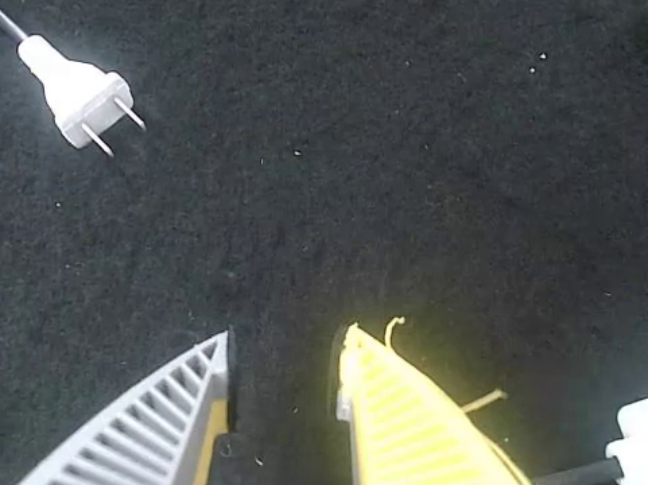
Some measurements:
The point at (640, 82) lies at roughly 220mm from the camera.
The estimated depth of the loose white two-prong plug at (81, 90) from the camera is 189mm.
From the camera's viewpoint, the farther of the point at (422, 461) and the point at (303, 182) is the point at (303, 182).
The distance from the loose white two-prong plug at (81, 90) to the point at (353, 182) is 89mm.
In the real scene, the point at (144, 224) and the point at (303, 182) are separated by 51mm, point to point.
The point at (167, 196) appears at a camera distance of 190mm.
